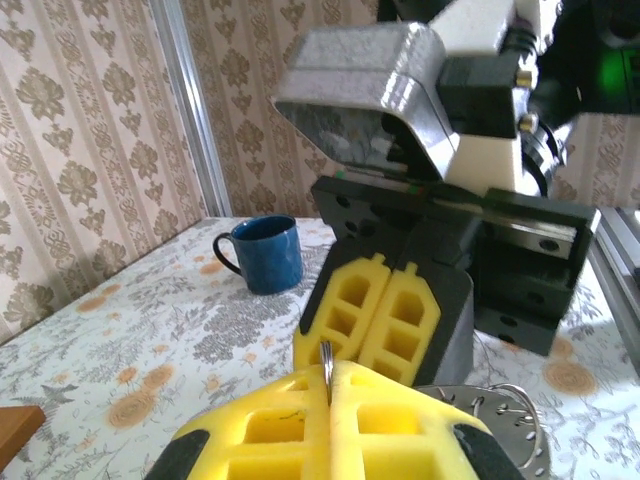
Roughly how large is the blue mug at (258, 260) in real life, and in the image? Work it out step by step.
Real size ~ 11.0 cm
Edge pixels: (251, 219), (265, 294)
Apparent size = sqrt((265 - 251)**2 + (294 - 219)**2) = 76 px
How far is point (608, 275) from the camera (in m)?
0.46
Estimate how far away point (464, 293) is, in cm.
11.7
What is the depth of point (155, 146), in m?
0.75
